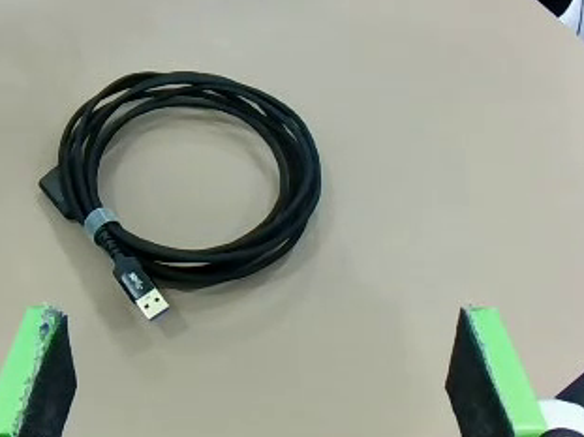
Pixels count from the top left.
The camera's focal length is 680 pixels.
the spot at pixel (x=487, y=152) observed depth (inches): 17
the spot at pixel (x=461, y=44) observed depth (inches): 20
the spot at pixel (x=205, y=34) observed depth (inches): 19
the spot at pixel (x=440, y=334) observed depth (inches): 14
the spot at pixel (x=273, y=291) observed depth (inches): 14
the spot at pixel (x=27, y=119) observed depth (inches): 16
